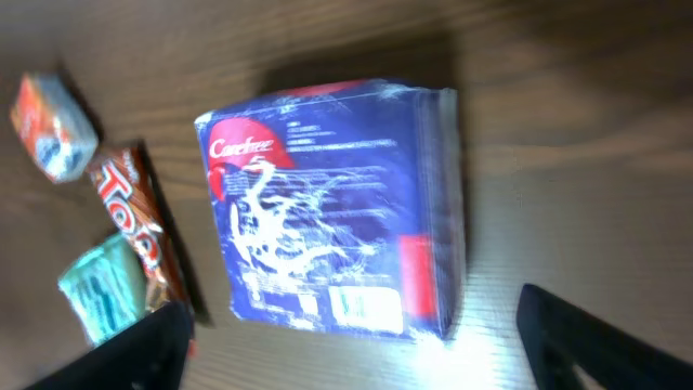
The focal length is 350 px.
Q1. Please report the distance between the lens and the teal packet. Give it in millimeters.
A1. 293 mm.

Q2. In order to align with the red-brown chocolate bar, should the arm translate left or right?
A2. Left!

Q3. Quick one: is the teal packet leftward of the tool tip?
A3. Yes.

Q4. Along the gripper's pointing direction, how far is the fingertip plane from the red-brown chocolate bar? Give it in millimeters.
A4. Around 184 mm to go.

